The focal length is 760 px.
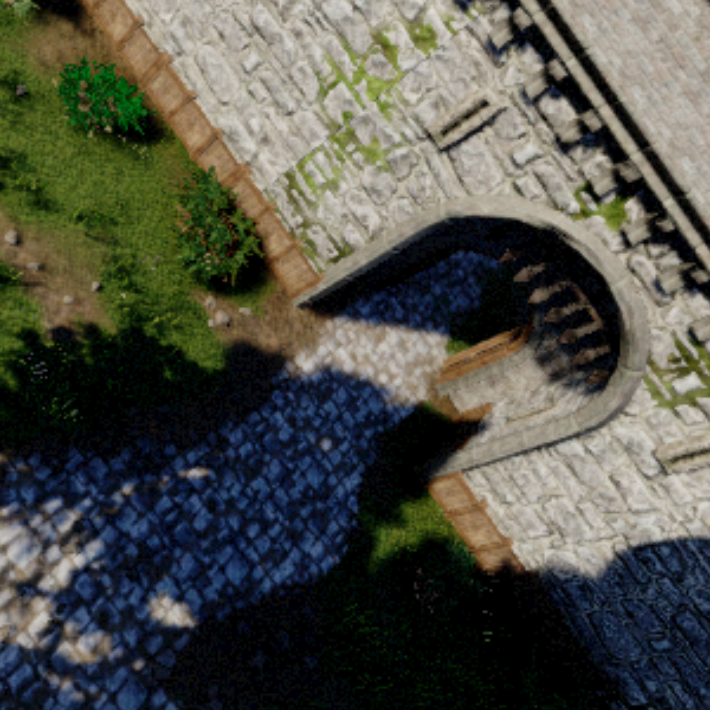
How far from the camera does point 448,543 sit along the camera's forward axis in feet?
56.0

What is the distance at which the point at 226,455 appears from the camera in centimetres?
1475

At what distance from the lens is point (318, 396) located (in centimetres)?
1697

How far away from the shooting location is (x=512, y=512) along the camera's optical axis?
58.1 ft

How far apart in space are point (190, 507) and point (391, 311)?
26.7ft

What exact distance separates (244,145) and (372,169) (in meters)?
3.15

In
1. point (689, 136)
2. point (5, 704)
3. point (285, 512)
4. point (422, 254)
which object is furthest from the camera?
point (422, 254)

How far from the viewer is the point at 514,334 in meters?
19.0

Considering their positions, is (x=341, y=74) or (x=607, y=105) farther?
(x=341, y=74)

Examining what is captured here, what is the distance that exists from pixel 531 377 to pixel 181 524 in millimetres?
9203

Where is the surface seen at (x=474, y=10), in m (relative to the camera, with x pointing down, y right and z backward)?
(-5.88, 2.01, -12.45)

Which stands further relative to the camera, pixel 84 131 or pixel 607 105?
pixel 84 131

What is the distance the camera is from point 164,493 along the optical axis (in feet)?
44.5

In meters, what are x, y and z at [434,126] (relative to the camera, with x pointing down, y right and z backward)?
(-4.25, 1.42, -13.70)

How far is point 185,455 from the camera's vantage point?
46.3ft

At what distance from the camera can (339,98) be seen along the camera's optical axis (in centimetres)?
1445

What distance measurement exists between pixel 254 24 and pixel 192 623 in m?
11.2

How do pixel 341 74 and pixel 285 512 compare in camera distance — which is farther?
pixel 285 512

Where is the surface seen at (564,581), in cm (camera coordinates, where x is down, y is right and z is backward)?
(484, 452, -1802)

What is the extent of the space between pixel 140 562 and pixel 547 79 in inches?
412

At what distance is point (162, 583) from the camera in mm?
13019

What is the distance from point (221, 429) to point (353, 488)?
3.48 m

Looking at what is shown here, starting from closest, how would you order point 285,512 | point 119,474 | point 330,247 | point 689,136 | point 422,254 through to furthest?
point 689,136
point 119,474
point 285,512
point 330,247
point 422,254
